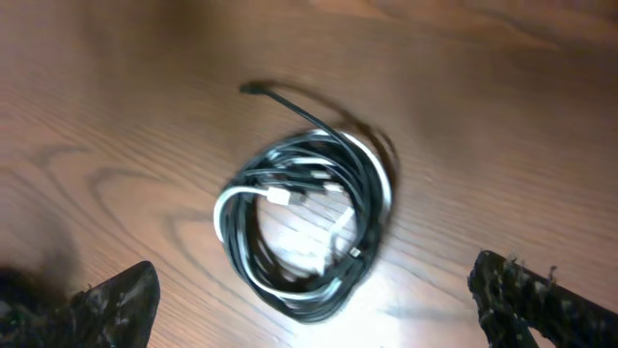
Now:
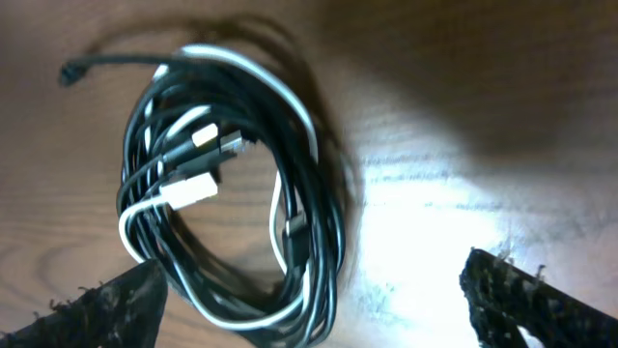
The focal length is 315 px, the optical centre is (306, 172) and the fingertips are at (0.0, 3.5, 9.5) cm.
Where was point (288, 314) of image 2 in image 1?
[300, 299]
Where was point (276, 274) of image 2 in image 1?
[302, 272]
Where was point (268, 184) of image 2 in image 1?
[335, 219]
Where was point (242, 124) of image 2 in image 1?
[345, 182]
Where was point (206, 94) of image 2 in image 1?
[337, 157]
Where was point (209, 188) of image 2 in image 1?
[294, 202]
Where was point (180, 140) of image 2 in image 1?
[301, 169]
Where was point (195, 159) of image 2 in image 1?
[301, 183]
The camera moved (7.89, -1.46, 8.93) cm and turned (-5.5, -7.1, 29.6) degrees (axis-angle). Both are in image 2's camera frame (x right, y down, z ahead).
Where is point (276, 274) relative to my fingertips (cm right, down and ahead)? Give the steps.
Same point in image 1: (302, 272)
Lens distortion: small
With the camera's turn undone = (302, 272) rotated by (5.5, 7.1, -29.6) degrees = (381, 221)
Disparity in x = 381 - 276 = 105 px
Pixels from centre = 381 - 306 = 75 px
Depth = (focal length * move right - pixels from centre * move ahead) / disparity = (315 * 7.89 - 75 * 8.93) / 105 = (2485.35 - 669.75) / 105 = 1815.6 / 105 = 17.3 cm
Right of the camera = (x - centre x) * depth / focal length = (276 - 306) * 17.3 / 315 = -1.6 cm
Down from the camera = (y - centre y) * depth / focal length = (274 - 172) * 17.3 / 315 = 5.6 cm
Offset = (right, down, depth) - fingertips = (-1.6, 5.6, 17.3) - (0.0, 3.5, 9.5) = (-1.6, 2.1, 7.8) cm
Between the fingers? no
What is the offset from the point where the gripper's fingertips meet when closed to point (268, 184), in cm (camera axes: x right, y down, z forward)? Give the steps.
Same point in image 1: (335, 219)
Lens distortion: small
With the camera's turn undone = (335, 219) rotated by (5.5, 7.1, -29.6) degrees = (385, 160)
Disparity in x = 385 - 268 = 117 px
Pixels from centre = 385 - 306 = 79 px
Depth = (focal length * move right - pixels from centre * move ahead) / disparity = (315 * 7.89 - 79 * 8.93) / 117 = (2485.35 - 705.47) / 117 = 1779.88 / 117 = 15.2 cm
Right of the camera = (x - centre x) * depth / focal length = (268 - 306) * 15.2 / 315 = -1.8 cm
Down from the camera = (y - centre y) * depth / focal length = (184 - 172) * 15.2 / 315 = 0.6 cm
Offset = (right, down, depth) - fingertips = (-1.8, 0.6, 15.2) - (0.0, 3.5, 9.5) = (-1.8, -2.9, 5.7) cm
Between the fingers? no
